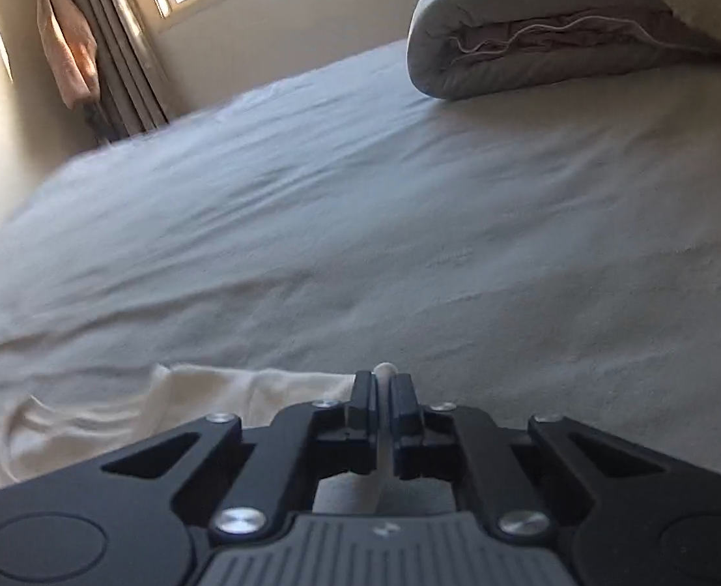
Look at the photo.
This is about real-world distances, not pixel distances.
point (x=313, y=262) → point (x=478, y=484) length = 0.238 metres
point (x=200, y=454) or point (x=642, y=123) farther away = point (x=642, y=123)
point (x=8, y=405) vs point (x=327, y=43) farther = point (x=327, y=43)
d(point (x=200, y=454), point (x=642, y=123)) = 0.340 metres
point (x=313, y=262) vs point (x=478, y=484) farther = point (x=313, y=262)
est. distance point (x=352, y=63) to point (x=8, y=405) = 0.981 metres
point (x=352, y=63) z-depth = 1.019 metres
